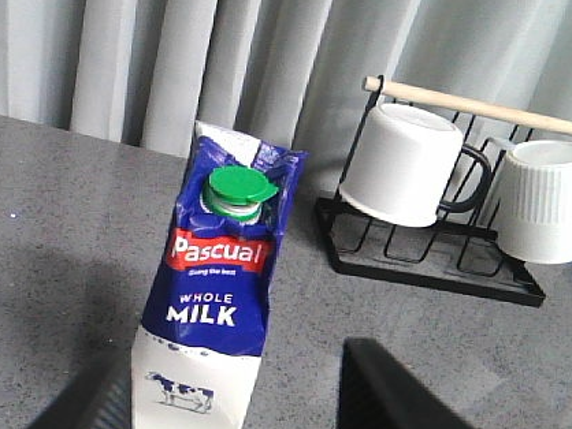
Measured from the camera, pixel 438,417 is 8.9 centimetres away.
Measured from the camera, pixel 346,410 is 11.0 centimetres away.
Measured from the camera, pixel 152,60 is 73.4 centimetres away.
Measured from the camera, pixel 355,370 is 10.6 centimetres away.
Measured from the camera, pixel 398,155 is 57.8 centimetres away.
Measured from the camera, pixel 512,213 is 64.3 centimetres away.
